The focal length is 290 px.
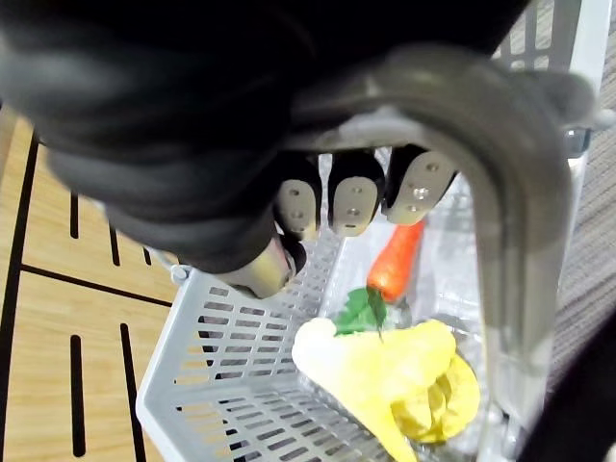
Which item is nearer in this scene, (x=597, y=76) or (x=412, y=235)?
(x=597, y=76)

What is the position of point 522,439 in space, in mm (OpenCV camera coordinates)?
(103, 91, 133)

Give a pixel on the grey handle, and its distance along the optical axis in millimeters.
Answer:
[500,192], 53 millimeters

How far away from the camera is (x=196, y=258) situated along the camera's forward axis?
0.076 metres

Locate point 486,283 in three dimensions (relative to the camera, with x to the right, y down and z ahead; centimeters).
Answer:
(4.6, 1.0, 7.1)

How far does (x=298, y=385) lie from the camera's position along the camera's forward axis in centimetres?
34.6

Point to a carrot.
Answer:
(397, 261)

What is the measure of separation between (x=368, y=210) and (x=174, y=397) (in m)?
0.261

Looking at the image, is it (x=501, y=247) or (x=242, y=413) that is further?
(x=242, y=413)

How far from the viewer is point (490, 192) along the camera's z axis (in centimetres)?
5.5

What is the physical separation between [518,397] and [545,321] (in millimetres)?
51

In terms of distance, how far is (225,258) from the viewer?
7.9cm

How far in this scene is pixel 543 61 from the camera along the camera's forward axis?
0.564 ft

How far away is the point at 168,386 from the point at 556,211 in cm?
30.1

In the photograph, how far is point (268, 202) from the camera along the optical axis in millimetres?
73

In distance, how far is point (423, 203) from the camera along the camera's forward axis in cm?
10.2

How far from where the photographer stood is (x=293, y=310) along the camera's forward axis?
0.356 meters

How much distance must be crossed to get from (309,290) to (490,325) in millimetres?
291

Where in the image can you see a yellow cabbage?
(385, 371)

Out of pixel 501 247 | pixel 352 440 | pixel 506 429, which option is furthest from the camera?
pixel 352 440
